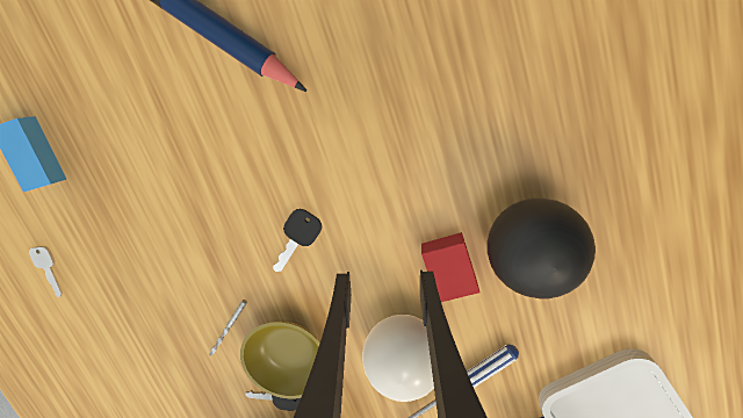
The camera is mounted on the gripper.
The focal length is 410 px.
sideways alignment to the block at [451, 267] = right by 53 millimetres
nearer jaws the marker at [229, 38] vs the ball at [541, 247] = the ball
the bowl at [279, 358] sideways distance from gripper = left by 87 millimetres
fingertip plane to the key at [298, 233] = 166 millimetres
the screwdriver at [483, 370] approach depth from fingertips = 115 millimetres
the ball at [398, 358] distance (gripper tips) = 175 millimetres
